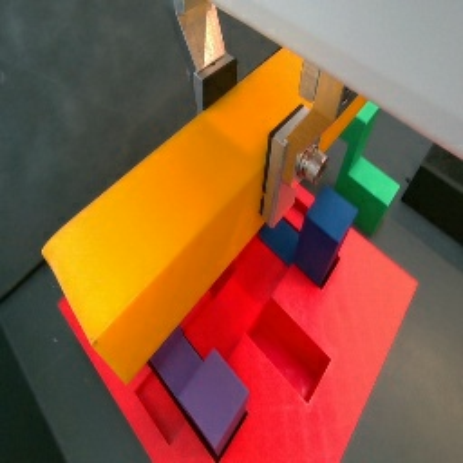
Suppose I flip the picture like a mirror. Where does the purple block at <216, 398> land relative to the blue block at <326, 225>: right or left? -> Right
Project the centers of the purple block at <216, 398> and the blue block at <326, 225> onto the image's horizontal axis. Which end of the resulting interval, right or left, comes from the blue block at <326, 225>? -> Right
